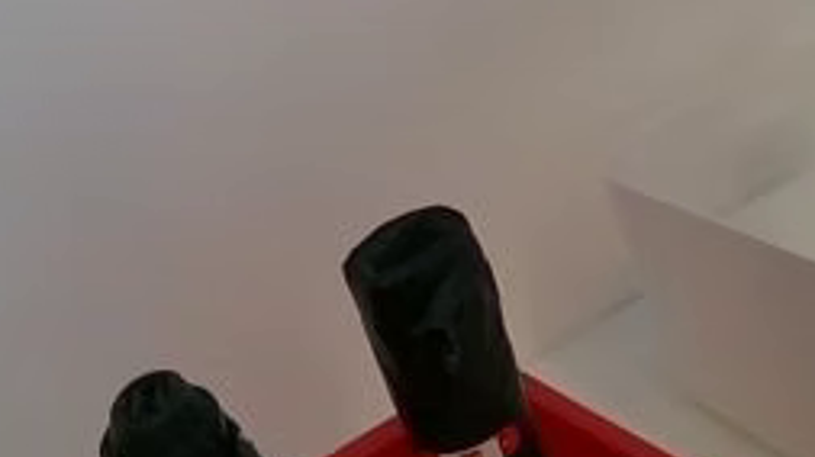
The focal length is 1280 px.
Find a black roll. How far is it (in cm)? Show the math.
Pixel: (420, 275)
Edge pixels: (415, 450), (526, 406)
Span in pixels = √((526 − 415)² + (450 − 406)²) = 119 px
True span ≈ 4.0 cm
Distance from the camera = focal length × true span / span in pixels = 1280 × 4.0 / 119 = 43.0 cm
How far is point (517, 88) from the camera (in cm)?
60.3
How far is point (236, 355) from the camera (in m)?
0.557
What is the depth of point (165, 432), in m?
0.356
